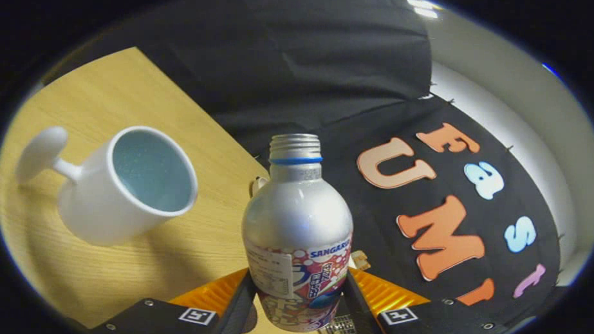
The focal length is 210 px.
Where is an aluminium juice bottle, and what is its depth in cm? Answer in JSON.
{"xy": [298, 228], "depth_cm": 9.8}
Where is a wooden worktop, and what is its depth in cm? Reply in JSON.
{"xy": [134, 266], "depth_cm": 12.5}
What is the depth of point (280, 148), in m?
0.105
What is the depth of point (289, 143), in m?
0.103
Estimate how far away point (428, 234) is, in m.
0.705
